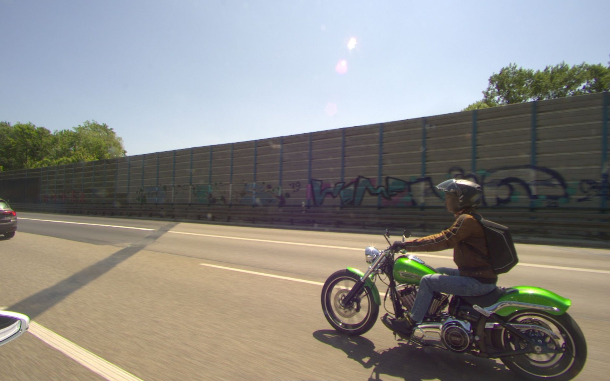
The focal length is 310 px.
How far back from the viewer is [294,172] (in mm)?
17862

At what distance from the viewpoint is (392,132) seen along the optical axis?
585 inches

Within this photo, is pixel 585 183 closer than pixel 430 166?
Yes

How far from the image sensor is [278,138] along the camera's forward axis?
18534 mm

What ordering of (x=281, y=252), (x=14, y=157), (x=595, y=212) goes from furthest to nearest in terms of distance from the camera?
1. (x=14, y=157)
2. (x=595, y=212)
3. (x=281, y=252)

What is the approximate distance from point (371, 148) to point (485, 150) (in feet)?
16.0

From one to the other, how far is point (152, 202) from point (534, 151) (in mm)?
24834

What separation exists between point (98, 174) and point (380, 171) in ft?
89.9

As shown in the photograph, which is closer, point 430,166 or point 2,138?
point 430,166

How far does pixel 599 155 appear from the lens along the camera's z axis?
10917mm

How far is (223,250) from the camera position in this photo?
28.9 feet

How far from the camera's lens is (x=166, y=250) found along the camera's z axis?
29.1ft

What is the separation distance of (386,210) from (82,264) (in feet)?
35.6

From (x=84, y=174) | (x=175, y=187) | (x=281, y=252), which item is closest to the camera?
(x=281, y=252)

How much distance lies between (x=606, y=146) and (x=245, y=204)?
16821 millimetres

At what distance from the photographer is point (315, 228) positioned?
581 inches

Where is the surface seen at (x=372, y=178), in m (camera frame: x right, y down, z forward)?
(3.28, -0.83, 15.32)

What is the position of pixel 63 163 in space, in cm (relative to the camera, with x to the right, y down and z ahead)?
(-3024, -399, 3900)

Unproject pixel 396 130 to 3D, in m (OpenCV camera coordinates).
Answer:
(4.32, -3.01, 14.78)

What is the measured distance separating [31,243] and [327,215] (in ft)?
35.7

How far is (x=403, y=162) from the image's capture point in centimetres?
1454

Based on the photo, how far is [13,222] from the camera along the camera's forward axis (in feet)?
35.1

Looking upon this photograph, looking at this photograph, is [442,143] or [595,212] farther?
[442,143]
